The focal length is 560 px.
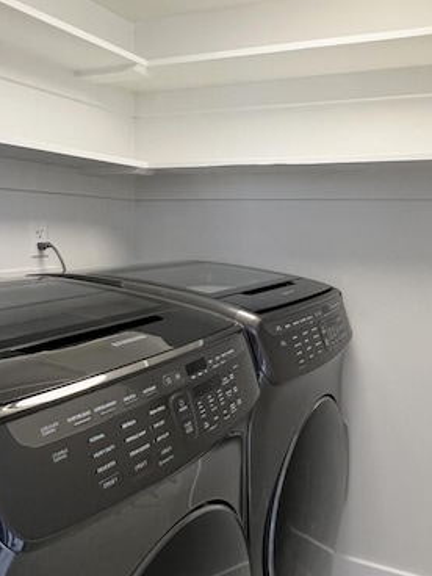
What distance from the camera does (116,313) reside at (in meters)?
1.19

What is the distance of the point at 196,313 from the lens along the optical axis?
1285 mm

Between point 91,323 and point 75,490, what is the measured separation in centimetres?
45

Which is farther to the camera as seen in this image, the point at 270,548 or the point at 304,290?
the point at 304,290

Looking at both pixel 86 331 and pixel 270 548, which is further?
pixel 270 548

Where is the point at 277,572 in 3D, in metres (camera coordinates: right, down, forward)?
(0.16, 0.71, 1.38)

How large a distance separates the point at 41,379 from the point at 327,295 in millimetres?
1168

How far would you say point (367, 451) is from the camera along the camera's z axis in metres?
2.01

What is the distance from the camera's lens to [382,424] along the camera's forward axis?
6.46ft

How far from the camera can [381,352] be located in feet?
6.40

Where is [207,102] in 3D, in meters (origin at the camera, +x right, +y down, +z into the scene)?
(-0.02, -0.70, 2.16)

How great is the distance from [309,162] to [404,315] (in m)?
0.66

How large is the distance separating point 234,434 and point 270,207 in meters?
1.20

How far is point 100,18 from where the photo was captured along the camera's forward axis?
6.89 feet

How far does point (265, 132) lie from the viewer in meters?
2.07

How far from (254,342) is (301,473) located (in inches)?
17.0

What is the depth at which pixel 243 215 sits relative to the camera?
2.16m

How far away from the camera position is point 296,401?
4.63 ft

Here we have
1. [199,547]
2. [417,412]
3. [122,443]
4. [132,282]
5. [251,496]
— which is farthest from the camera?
[417,412]

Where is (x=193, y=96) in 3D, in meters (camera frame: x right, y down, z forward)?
(-0.07, -0.74, 2.20)

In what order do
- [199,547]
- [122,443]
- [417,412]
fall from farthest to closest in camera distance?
1. [417,412]
2. [199,547]
3. [122,443]

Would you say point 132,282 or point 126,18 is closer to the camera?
point 132,282

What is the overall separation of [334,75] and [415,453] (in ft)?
4.44
